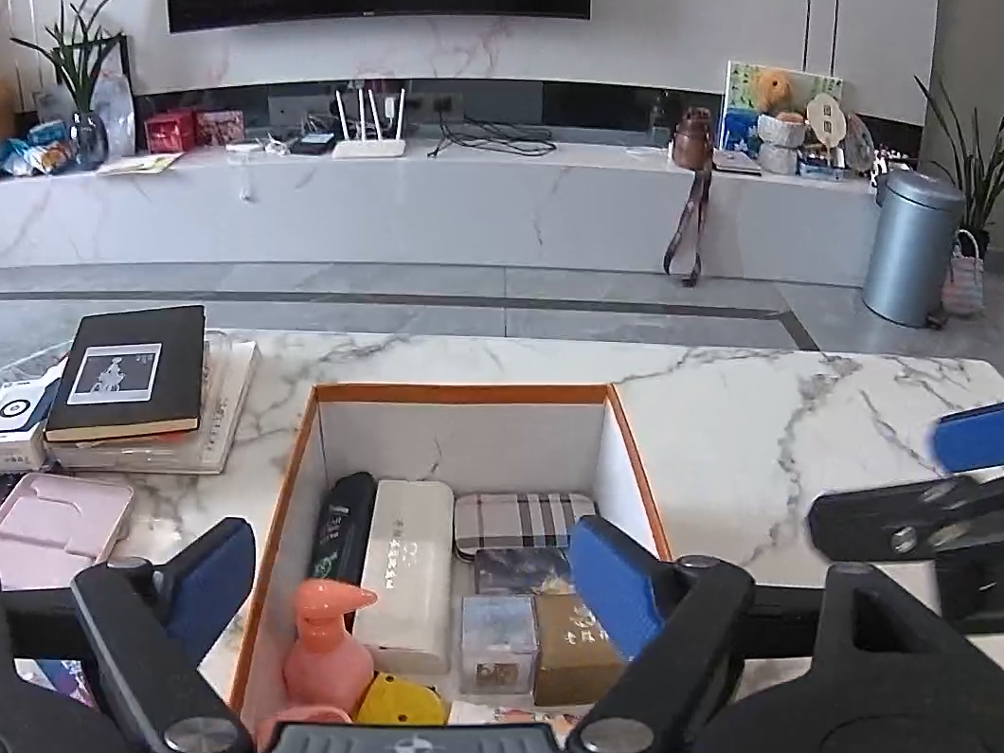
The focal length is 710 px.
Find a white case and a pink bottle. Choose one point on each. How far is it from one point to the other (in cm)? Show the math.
White case: at (406, 629), depth ≈ 39.0 cm
Pink bottle: at (327, 667), depth ≈ 34.2 cm
Offset across the image ≈ 4.1 cm
Depth offset = 39.0 − 34.2 = 4.8 cm
Total distance = √(offset across the image² + depth offset²) = √(4.1² + 4.8²) = 6.3 cm
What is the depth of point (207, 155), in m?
1.821
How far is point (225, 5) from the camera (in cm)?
162.1
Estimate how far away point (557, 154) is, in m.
1.723
